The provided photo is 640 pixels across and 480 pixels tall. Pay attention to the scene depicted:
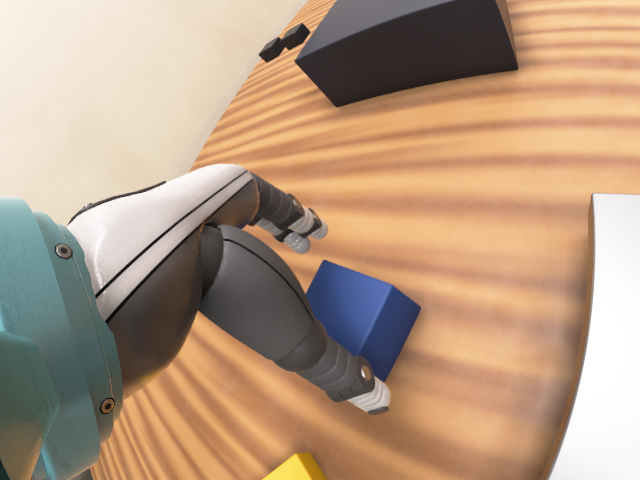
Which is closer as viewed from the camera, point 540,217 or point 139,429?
point 540,217

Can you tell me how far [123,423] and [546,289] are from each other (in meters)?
0.617

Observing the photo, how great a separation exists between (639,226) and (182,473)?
45.6cm

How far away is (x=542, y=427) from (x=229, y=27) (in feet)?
3.533

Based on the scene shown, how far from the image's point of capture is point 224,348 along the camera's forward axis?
0.315m

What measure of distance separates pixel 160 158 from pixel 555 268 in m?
0.787

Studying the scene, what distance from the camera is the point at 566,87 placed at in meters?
0.188

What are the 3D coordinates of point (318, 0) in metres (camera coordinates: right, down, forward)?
(-0.005, -0.805, 0.826)

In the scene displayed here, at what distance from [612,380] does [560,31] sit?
34.1 cm

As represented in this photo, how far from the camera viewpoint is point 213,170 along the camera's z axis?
4.33 inches

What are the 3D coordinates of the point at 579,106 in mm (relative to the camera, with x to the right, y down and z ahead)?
(214, -110, 175)

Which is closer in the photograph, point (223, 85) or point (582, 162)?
point (582, 162)

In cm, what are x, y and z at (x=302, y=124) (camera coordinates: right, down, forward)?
(-2.5, -16.8, 43.0)

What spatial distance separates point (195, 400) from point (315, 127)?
37.9 centimetres

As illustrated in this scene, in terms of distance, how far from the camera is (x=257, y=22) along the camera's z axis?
0.839 metres

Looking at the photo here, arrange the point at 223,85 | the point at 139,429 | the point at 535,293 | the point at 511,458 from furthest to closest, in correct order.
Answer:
the point at 223,85 > the point at 139,429 > the point at 535,293 > the point at 511,458

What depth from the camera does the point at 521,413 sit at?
130mm

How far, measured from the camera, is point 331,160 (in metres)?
0.344

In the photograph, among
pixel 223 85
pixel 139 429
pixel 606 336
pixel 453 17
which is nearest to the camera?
pixel 606 336

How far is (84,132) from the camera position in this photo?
53.1cm

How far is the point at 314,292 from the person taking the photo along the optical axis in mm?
203

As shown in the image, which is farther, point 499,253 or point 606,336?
point 499,253

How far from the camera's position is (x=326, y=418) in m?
0.206
